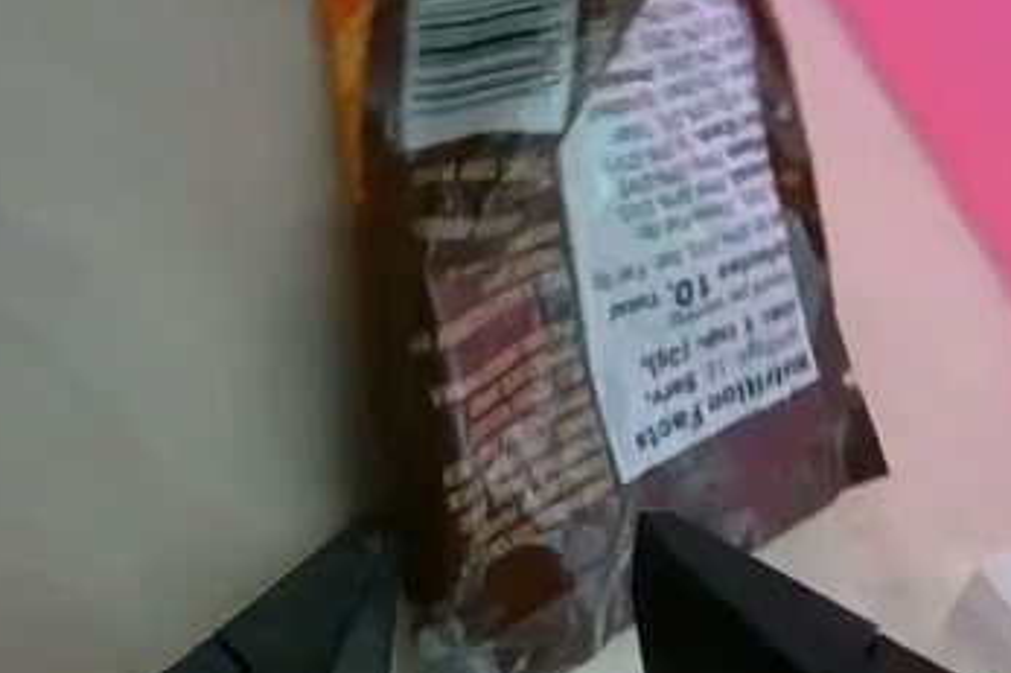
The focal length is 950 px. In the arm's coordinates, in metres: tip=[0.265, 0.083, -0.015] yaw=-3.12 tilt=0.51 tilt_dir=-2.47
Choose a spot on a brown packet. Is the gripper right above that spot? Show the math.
Brown packet: at (610, 380)
Spot straight below the gripper: (515, 551)
Error right in the picture ≈ 0.010 m
Error up in the picture ≈ 0.020 m
Picture right, in the arm's axes = (cos(yaw), sin(yaw)) = (cos(-3.12), sin(-3.12)) = (-1.000, -0.022)
Picture up, in the arm's axes = (-sin(yaw), cos(yaw)) = (0.022, -1.000)
Move = error right × picture right + error up × picture up = 0.010 × (-1.000, -0.022) + 0.020 × (0.022, -1.000) = (-0.010, -0.020) m
Target = tip + move = (0.265, 0.083) + (-0.010, -0.020) = (0.255, 0.063) m
Length of the move = √((-0.010)² + (-0.020)²) = 0.022 m
Lined up (within 0.02 m)? 0.022 ≥ 0.02, so no
